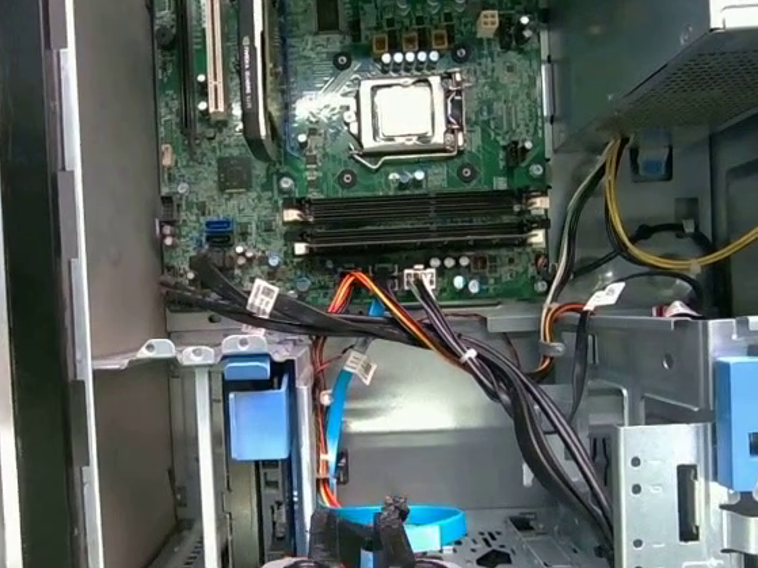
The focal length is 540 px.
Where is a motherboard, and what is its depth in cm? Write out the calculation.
Position in the image: (346, 130)
Endpoints: (160, 149), (544, 149)
Apparent size = 544 - 160 = 384 px
Actual size: about 24.1 cm
Depth = focal length * actual size / apparent size = 540 * 24.1 / 384 = 33.9 cm
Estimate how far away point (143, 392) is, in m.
0.310
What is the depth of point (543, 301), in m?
0.342
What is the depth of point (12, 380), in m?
0.189
